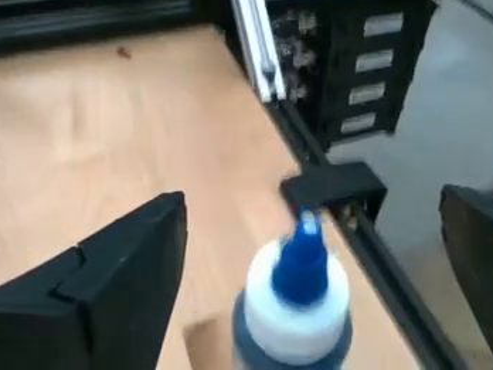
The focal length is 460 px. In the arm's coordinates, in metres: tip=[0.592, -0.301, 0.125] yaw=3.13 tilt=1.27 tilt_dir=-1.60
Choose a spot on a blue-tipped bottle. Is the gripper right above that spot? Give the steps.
Blue-tipped bottle: pixel (293, 299)
Where the gripper would land: below the picture
Gap right in the picture ≈ -0.003 m
Gap up in the picture ≈ -0.014 m, ignoring height (the point only appears above the landing spot because of the viewpoint)
Picture right, in the arm's axes = (cos(yaw), sin(yaw)) = (cos(3.13), sin(3.13)) = (-1.000, 0.012)
Picture up, in the arm's axes = (-sin(yaw), cos(yaw)) = (-0.012, -1.000)
Move = gap right * picture right + gap up * picture up = -0.003 * (-1.000, 0.012) + (-0.014) * (-0.012, -1.000) = (0.003, 0.014) m
Goal = tip + move = (0.592, -0.301) + (0.003, 0.014) = (0.595, -0.287) m
Length of the move = sqrt(0.003^2 + 0.014^2) = 0.014 m
Lined up (within 0.02 m)? 0.014 < 0.02, so yes
